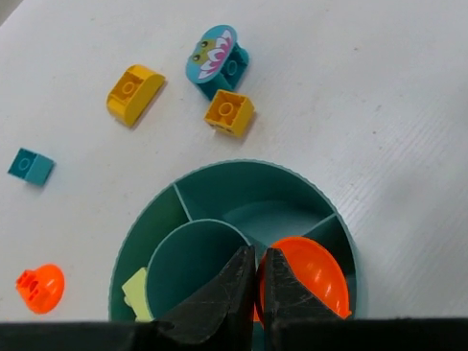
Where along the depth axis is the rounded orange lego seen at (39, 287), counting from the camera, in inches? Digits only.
13.8
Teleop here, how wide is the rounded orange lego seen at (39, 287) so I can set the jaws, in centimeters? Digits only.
4.4
